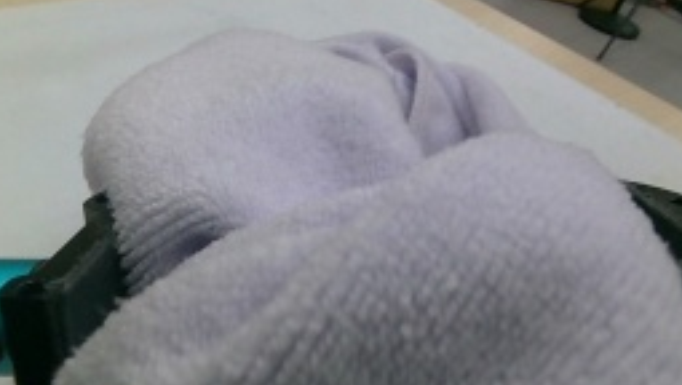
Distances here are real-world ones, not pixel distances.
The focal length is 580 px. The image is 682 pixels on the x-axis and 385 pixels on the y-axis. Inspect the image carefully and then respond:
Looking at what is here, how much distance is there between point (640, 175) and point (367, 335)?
1.128 feet

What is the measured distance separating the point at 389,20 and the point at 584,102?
155mm

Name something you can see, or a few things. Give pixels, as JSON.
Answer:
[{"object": "towel", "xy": [405, 306]}]

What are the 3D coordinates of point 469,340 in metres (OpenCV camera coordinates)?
(0.013, 0.015, 0.059)

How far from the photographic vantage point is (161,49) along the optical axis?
13.18 inches

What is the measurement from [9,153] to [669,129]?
1.446 feet

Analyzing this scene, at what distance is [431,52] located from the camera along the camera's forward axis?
1.369 ft

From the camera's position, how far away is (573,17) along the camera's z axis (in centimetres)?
254.3

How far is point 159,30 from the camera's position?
350 millimetres

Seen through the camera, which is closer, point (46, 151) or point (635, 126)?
point (46, 151)

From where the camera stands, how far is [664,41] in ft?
8.403

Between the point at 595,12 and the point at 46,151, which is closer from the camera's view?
the point at 46,151

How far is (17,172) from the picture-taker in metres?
0.236

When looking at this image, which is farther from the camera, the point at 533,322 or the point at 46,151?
the point at 46,151

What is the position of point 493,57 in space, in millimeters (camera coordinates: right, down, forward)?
(113, -101, 434)

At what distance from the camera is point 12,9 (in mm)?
331

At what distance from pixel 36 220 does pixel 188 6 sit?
0.212m

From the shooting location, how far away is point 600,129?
0.386m
